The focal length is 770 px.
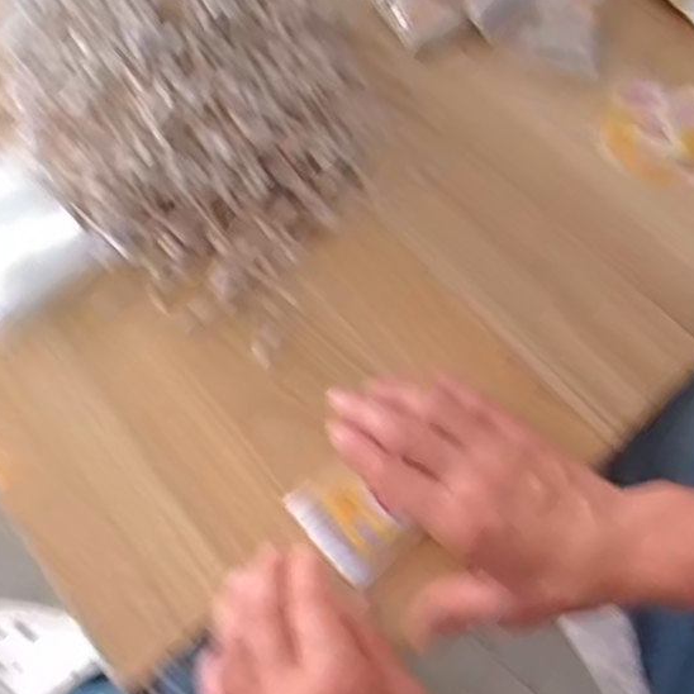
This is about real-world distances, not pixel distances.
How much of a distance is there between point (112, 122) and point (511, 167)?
0.896 feet

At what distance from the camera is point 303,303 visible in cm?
50.5

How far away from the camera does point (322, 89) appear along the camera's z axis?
515mm

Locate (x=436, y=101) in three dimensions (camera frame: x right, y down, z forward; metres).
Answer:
(0.067, -0.183, 0.569)

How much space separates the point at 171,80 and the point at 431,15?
0.226 m

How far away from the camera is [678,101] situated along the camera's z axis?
55.8cm

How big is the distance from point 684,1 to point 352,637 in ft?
1.739

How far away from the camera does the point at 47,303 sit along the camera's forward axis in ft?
1.654

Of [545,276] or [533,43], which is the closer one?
[545,276]

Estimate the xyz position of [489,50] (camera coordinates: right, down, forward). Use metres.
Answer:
(0.108, -0.225, 0.572)

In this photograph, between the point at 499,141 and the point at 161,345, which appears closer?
the point at 161,345

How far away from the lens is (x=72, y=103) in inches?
19.63

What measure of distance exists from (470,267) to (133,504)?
10.14 inches

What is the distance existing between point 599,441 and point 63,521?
1.031ft

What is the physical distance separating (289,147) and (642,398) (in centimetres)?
27.6

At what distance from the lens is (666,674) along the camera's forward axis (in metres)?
0.474

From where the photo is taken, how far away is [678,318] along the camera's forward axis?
493mm

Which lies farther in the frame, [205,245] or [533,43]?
[533,43]

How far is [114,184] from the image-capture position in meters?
0.515

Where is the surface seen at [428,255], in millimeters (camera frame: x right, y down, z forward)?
(55, -62, 517)

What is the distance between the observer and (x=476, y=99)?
0.566 meters
